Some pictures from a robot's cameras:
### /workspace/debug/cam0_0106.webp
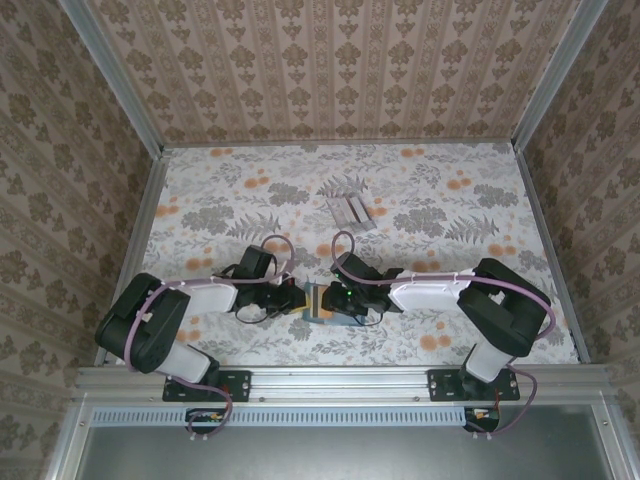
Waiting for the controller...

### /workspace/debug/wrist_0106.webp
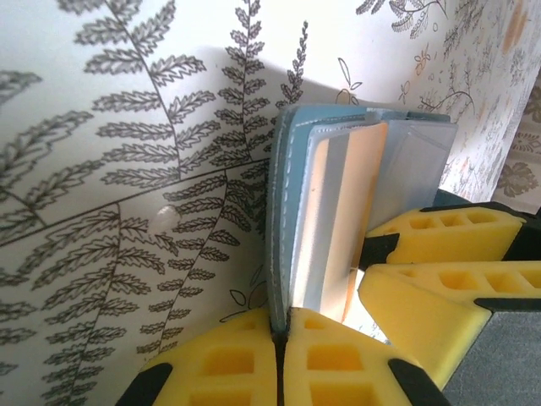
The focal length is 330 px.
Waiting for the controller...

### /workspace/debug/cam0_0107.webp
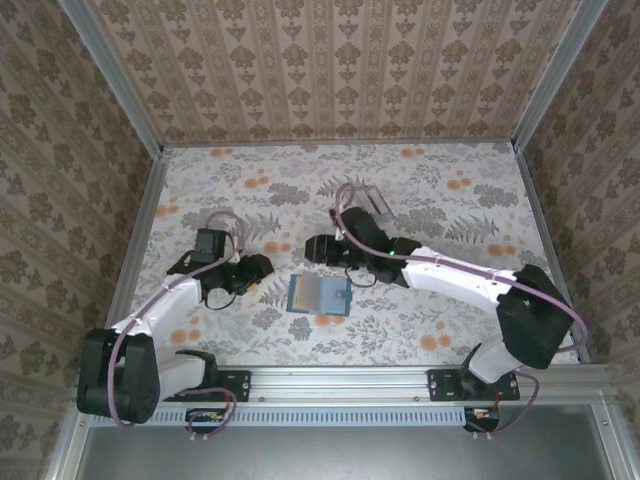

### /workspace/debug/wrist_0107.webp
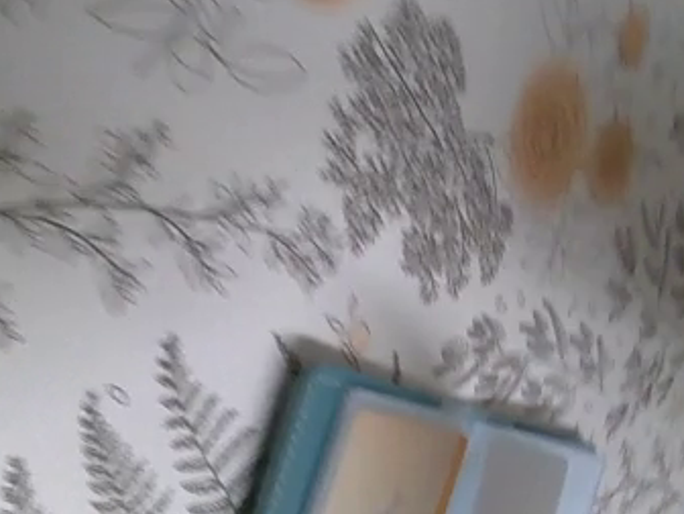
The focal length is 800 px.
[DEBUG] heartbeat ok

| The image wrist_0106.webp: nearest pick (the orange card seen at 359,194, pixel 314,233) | pixel 314,233 |
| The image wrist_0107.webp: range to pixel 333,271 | 184 millimeters |
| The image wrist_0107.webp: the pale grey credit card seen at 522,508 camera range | 256 millimeters |
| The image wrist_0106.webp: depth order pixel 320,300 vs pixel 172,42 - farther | pixel 320,300 |
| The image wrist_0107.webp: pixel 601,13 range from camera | 255 millimeters |
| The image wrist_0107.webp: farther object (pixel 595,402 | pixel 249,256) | pixel 595,402 |
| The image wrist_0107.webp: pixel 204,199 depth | 154 millimeters |
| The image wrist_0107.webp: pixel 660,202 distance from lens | 309 millimeters |
